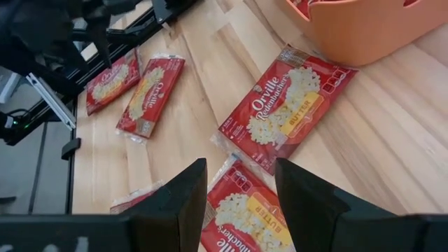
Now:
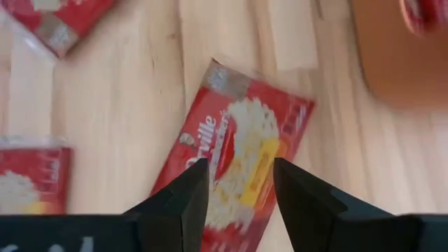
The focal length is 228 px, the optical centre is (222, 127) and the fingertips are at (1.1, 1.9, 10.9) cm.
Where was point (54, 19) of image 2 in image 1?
[141, 120]
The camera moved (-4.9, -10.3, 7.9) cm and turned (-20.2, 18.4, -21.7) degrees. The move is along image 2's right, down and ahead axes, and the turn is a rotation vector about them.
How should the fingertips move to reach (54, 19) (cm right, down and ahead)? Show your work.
Same point in image 1: (141, 120)
Lens distortion: small
With the camera's turn undone = (141, 120) rotated by (20.2, -18.4, 21.7) degrees = (59, -32)
Parallax in y = -32 - 19 = -51 px
Pixels from centre = -32 - 127 = -159 px
Depth = (focal length · move down - pixels from centre · move ahead) / parallax = (228 · (-10.3) - (-159) · 7.9) / (-51) = (-2348.4 - (-1256.1)) / (-51) = -1092.3 / (-51) = 21.4 cm
Right of the camera ≈ -16.0 cm
Down from the camera ≈ -10.3 cm
Offset = (right, down, depth) - fingertips = (-16.0, -10.3, 21.4) - (1.1, 1.9, 10.9) = (-17.1, -12.2, 10.5) cm
Would closing now pinch that exact spot? no
